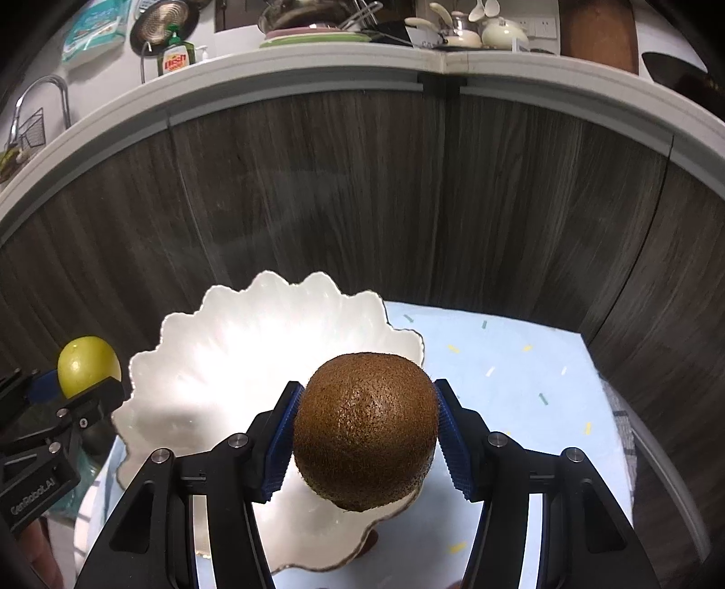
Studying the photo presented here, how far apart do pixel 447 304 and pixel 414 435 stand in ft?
1.892

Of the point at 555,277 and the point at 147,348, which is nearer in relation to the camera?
the point at 555,277

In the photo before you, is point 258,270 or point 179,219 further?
point 258,270

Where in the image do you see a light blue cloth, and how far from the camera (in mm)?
(512, 367), 271 mm

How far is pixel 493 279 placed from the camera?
462 millimetres

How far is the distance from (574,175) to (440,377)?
30.1 cm

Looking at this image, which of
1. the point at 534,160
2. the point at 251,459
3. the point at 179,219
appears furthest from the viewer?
the point at 179,219

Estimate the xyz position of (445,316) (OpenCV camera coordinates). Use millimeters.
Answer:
(98, 5, 333)

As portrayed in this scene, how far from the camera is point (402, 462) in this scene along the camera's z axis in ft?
0.263

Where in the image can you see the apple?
(89, 366)

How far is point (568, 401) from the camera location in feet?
0.750

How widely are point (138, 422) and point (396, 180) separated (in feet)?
1.655

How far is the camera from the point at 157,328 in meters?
0.400

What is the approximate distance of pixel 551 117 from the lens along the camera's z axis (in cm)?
23.0

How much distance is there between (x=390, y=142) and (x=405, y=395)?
43.8 centimetres

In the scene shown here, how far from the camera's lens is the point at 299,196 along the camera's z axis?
1.299ft

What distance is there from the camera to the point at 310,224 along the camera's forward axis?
435 millimetres

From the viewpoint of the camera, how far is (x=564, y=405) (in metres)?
0.227

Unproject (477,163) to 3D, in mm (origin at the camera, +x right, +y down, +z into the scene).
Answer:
(185, -245, 388)

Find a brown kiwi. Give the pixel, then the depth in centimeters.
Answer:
[364,430], 8.1 centimeters
